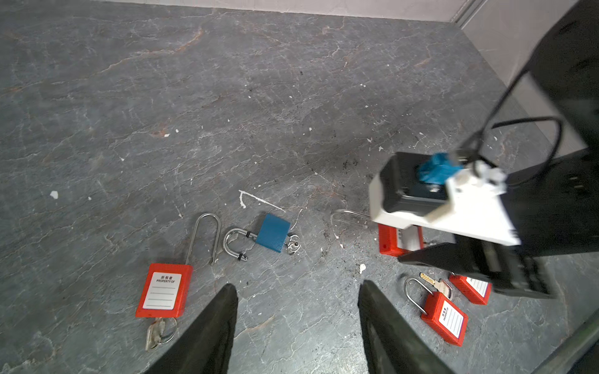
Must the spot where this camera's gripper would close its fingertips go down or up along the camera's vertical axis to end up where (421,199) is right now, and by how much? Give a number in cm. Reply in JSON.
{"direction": "up", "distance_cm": 3.8}

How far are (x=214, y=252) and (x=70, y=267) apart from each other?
0.139 meters

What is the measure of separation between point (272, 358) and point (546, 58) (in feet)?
1.001

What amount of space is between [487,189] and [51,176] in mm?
435

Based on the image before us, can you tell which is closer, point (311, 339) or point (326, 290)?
point (311, 339)

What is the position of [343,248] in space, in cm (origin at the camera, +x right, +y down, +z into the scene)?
(6.2, 9.2, 29.1)

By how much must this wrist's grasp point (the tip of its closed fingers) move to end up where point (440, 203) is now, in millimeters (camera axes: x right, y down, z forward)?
(91, -35, 40)

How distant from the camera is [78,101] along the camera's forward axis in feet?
0.928

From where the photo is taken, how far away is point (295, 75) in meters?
0.400

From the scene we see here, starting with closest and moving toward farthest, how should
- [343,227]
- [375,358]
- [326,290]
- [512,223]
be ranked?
[375,358], [512,223], [326,290], [343,227]

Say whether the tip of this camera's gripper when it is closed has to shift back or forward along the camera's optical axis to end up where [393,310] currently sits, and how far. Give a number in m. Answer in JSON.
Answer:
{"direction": "back", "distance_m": 0.020}

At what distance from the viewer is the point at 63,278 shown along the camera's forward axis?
0.211m

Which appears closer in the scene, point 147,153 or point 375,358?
point 375,358

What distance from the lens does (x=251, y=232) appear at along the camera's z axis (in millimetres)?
272

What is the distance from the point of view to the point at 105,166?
26.0 cm

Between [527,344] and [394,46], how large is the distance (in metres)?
0.585

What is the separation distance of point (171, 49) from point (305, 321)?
43.7cm

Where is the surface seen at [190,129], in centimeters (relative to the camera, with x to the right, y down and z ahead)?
(-15.8, -6.5, 30.6)

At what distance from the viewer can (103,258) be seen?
22.5cm

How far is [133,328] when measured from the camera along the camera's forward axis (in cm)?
21.0

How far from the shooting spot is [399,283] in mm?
291

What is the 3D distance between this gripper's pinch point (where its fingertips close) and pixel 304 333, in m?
0.189

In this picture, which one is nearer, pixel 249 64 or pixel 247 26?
pixel 249 64

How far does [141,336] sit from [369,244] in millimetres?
281

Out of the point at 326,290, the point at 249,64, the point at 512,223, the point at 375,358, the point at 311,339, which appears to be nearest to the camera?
the point at 375,358

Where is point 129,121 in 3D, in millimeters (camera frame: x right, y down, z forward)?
(-234, -72, 289)

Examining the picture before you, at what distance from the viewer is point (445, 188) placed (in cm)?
13.8
